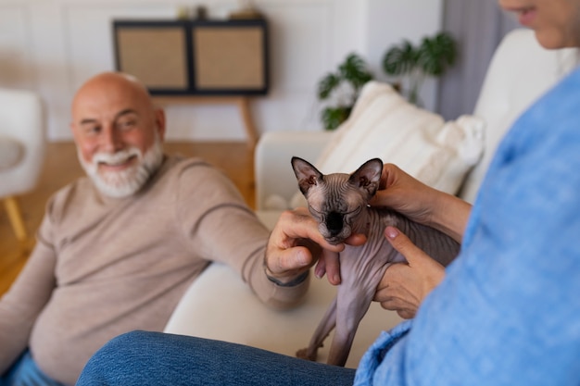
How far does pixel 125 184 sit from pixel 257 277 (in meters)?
0.46

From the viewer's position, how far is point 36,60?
16.1 feet

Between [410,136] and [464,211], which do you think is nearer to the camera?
[464,211]

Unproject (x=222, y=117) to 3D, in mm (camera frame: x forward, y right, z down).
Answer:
(5000, -592, -669)

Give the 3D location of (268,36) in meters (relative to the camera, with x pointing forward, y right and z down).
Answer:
(4.66, -0.18, -1.28)

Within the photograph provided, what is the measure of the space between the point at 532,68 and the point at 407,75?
2.61m

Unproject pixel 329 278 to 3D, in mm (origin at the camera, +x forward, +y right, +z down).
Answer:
(777, 54, 117)

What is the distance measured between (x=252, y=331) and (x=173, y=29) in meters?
3.84

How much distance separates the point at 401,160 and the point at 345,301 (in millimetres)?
620

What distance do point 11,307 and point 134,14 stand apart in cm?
386

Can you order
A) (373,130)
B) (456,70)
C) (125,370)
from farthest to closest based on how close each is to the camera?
(456,70)
(373,130)
(125,370)

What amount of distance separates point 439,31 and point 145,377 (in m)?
3.44

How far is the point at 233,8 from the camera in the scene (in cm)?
468

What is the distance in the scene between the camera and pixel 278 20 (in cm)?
468

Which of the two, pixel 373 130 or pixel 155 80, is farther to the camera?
pixel 155 80

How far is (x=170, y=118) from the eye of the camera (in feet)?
16.4

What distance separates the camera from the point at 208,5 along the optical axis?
15.4 feet

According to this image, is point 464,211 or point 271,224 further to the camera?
point 271,224

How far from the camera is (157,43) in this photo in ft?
14.6

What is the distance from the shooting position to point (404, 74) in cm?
384

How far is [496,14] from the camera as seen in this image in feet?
9.35

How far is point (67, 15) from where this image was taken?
189 inches

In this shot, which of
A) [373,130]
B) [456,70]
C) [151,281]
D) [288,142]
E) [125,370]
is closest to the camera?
[125,370]
